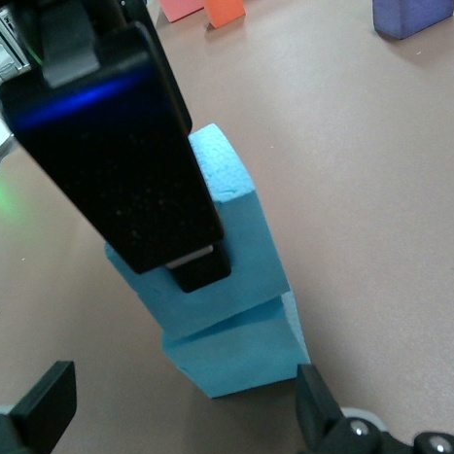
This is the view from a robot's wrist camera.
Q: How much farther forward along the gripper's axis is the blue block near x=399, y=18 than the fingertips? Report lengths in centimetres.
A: 25.5 cm
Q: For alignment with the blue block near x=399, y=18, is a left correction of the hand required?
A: No
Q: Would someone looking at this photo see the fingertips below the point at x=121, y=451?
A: No
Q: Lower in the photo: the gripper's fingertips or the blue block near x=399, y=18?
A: The gripper's fingertips
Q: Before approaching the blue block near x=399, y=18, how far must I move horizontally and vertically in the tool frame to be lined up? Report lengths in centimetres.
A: 20.6 cm to the right; 25.7 cm up
